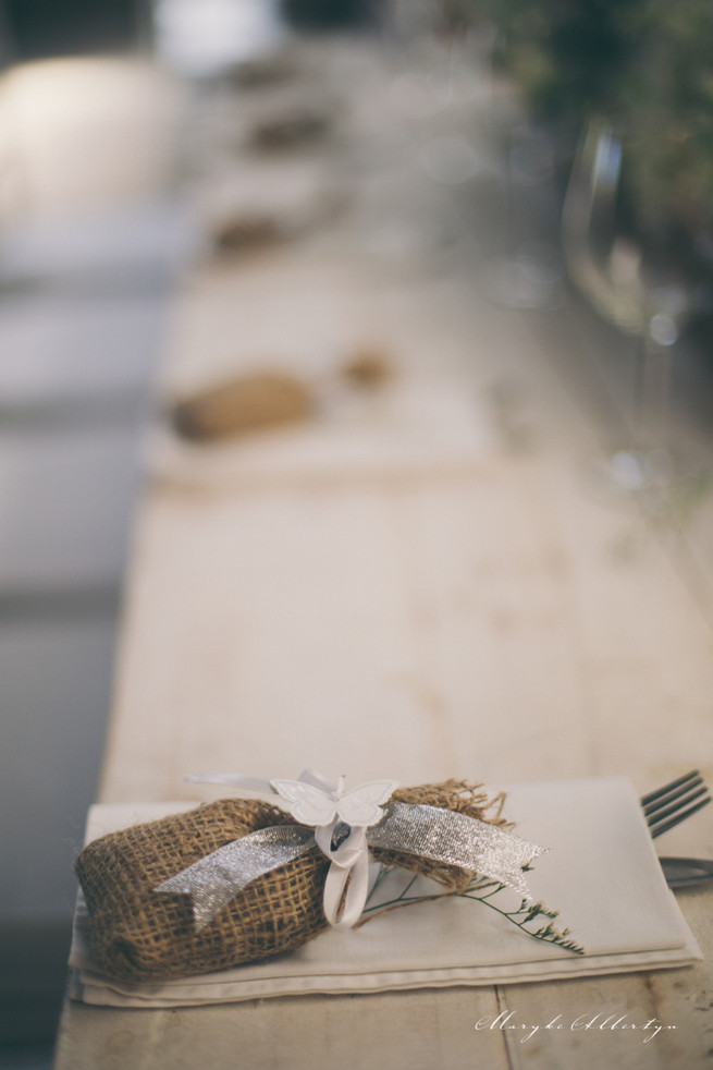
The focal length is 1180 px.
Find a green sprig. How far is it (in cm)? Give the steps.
Pixel: (487, 898)
Opposite edges: (373, 887), (582, 948)
Apparent span = √((582 - 373)² + (948 - 887)²) = 218 px
Actual span ≈ 8.4 cm
Depth = focal length × actual span / apparent span = 1180 × 8.4 / 218 = 45.5 cm
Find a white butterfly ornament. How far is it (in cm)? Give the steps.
Pixel: (335, 802)
Opposite edges: (278, 793), (384, 802)
Apparent span = √((384 - 278)² + (802 - 793)²) = 106 px
Actual span ≈ 4.1 cm
Depth = focal length × actual span / apparent span = 1180 × 4.1 / 106 = 45.6 cm
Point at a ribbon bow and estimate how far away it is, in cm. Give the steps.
Pixel: (347, 844)
Opposite edges: (155, 890), (543, 848)
Apparent span = √((543 - 155)² + (890 - 848)²) = 390 px
Actual span ≈ 14.7 cm
Depth = focal length × actual span / apparent span = 1180 × 14.7 / 390 = 44.5 cm
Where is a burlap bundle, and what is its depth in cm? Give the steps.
Pixel: (251, 914)
Opposite edges: (91, 921), (503, 823)
Apparent span = √((503 - 91)² + (921 - 823)²) = 423 px
Actual span ≈ 15.7 cm
Depth = focal length × actual span / apparent span = 1180 × 15.7 / 423 = 43.8 cm
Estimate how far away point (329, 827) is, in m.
0.445
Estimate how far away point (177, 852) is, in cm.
44.6
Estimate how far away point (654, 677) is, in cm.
60.0
